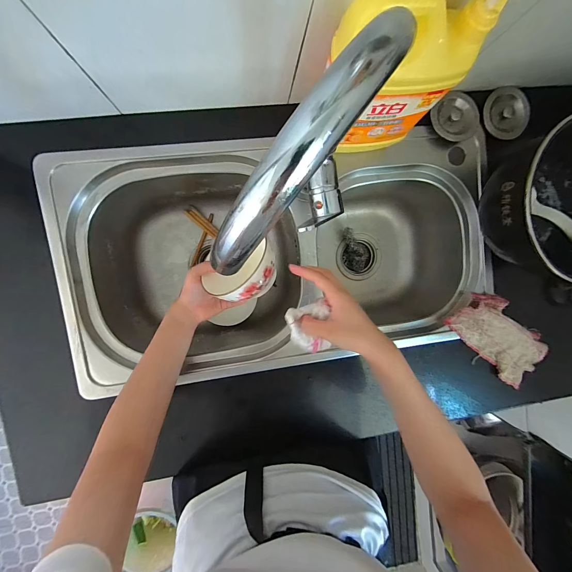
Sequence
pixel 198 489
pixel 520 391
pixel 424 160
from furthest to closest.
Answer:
1. pixel 520 391
2. pixel 424 160
3. pixel 198 489

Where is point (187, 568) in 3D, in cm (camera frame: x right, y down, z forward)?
(-12.3, 35.5, 36.3)

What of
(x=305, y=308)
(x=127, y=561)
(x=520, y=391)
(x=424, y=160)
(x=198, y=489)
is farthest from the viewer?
(x=127, y=561)

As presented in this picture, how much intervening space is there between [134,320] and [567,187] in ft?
2.66

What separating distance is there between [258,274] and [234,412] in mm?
250

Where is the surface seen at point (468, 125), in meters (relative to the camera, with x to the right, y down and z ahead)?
(0.304, -0.267, 0.481)

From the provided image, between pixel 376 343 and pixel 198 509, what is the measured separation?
339 millimetres

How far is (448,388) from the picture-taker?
54.7 centimetres

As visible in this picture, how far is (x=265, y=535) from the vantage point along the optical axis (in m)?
0.34

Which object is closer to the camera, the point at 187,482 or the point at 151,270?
the point at 187,482

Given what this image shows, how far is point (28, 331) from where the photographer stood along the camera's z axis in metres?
0.48

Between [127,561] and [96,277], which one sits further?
[127,561]

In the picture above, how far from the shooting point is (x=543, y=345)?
0.54m

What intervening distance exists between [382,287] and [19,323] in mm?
712

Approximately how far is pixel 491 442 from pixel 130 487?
54.34 inches

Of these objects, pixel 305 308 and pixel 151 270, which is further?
pixel 151 270

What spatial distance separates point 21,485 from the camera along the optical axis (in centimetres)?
45.8

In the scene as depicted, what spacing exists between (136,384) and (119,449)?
79 mm

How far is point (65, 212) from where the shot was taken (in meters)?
0.43

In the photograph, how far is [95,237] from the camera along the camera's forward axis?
47.1 centimetres

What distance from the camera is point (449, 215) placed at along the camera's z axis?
598 mm

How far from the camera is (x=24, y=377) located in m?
0.47

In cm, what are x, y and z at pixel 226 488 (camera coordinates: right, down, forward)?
(-8.4, 28.8, 41.2)
